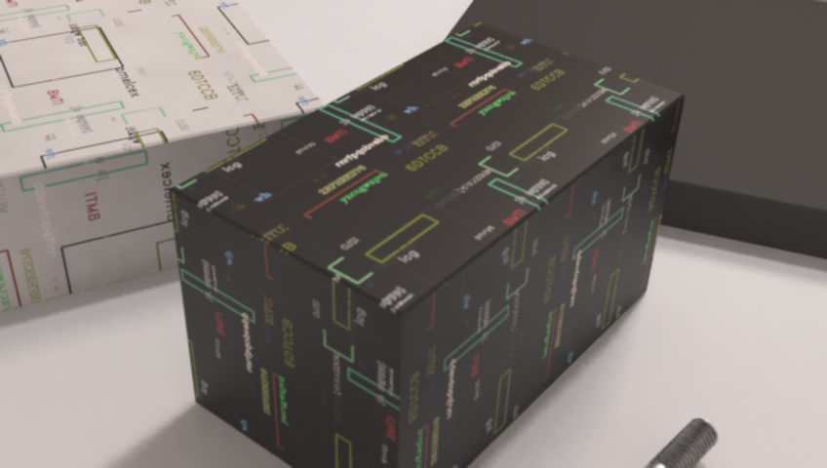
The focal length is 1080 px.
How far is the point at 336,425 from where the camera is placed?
11.49 inches

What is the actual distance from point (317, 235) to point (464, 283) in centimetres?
3.9

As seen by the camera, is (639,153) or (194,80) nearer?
(639,153)

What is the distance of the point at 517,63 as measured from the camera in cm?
35.7

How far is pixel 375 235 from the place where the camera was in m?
0.28

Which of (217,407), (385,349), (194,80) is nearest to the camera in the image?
(385,349)

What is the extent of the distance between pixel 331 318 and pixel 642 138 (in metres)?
0.12

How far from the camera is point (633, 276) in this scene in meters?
0.37

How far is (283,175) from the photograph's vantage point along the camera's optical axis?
29.8 cm

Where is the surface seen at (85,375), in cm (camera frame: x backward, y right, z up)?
(-34.8, -10.5, -4.6)

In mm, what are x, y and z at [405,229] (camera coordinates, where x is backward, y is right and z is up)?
(-279, -2, 1)

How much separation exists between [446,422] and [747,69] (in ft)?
0.89

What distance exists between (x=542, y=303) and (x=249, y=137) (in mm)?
125

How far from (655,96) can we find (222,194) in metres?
0.14

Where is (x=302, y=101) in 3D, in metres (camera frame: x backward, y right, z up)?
(-0.388, -0.040, 0.047)

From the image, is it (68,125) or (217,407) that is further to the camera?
(68,125)

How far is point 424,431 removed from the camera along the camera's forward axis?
287 millimetres

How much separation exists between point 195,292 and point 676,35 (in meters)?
0.30

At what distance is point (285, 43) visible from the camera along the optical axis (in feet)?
1.79

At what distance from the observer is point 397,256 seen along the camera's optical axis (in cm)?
27.0

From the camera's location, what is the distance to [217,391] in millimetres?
326

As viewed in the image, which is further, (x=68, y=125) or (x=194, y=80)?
(x=194, y=80)

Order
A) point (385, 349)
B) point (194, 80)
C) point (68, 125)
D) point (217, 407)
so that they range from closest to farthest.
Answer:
point (385, 349), point (217, 407), point (68, 125), point (194, 80)
